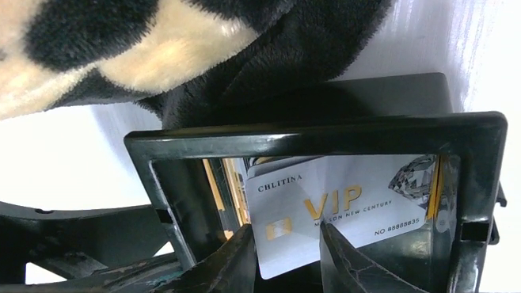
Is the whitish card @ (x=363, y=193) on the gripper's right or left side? right
